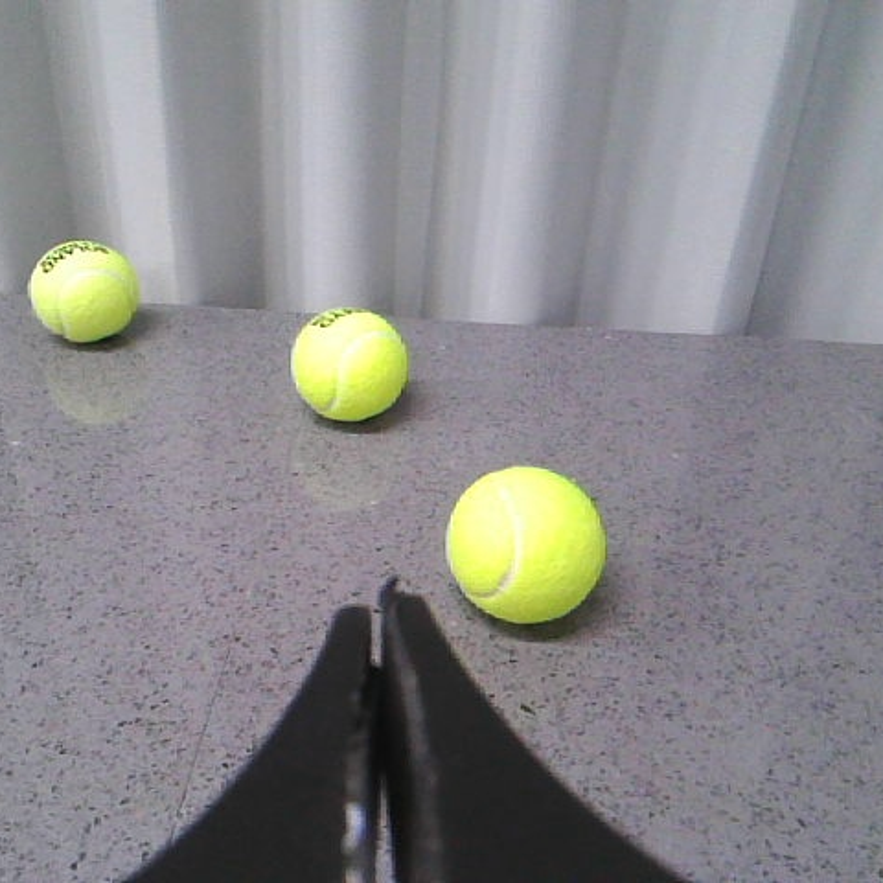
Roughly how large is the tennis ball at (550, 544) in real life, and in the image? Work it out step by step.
Real size ≈ 6.6 cm
Opposite edges: (447, 544), (606, 544)
Size in pixels = 606 - 447 = 159 px
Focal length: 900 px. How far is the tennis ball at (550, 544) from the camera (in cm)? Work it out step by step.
Distance from the camera = focal length × real size / size in pixels = 900 × 6.6 / 159 = 37.4 cm
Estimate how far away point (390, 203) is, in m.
0.65
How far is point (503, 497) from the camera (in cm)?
37.8
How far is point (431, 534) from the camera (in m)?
0.45
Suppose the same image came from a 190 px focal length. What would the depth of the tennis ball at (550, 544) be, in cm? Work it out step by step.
Distance from the camera = focal length × real size / size in pixels = 190 × 6.6 / 159 = 7.9 cm
